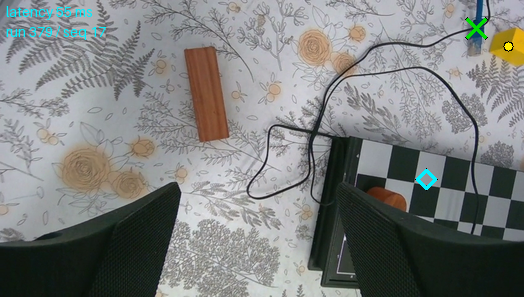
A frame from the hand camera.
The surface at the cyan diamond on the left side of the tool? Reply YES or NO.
NO.
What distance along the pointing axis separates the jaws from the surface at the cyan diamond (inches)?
3.2 in.
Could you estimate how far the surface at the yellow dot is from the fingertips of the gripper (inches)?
14.9 in.
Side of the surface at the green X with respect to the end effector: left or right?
Right.
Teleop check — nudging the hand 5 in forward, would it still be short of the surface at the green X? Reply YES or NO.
YES.
